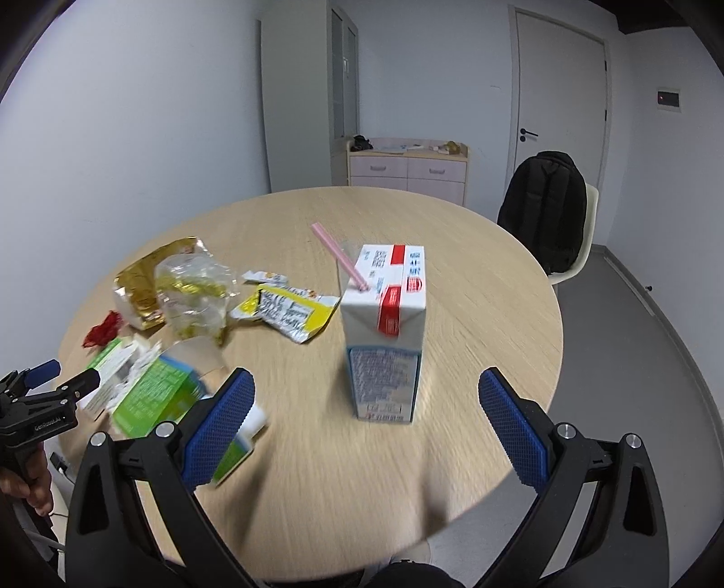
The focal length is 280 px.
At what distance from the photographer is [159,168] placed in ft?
2.394

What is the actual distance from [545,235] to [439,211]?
587 millimetres

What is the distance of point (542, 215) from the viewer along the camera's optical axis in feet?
2.747

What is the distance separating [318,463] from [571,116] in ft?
8.786

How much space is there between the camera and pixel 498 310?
280mm

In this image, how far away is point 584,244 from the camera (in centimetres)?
89.4

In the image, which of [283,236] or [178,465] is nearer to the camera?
[178,465]

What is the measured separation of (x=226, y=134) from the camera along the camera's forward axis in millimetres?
1057

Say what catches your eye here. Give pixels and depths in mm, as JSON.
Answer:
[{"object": "upright milk carton", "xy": [385, 335], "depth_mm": 135}, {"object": "black backpack", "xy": [548, 213], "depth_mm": 813}, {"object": "door", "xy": [561, 104], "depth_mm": 1454}, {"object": "yellow wrapper", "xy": [290, 312], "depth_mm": 267}, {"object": "pink drawer cabinet", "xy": [407, 168], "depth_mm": 1648}]

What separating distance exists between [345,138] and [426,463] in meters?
1.813

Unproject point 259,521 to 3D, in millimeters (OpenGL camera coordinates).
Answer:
(-67, -140, -119)

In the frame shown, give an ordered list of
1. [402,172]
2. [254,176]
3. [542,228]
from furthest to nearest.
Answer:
1. [402,172]
2. [254,176]
3. [542,228]

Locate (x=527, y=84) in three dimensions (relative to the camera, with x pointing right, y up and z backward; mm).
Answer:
(1249, 1651, -1456)

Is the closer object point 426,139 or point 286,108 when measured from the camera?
point 286,108

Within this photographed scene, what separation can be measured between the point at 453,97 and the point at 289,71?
4.195 ft

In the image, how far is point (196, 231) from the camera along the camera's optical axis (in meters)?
0.532

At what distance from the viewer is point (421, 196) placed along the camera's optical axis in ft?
2.107

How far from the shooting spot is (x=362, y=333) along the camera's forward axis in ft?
0.447
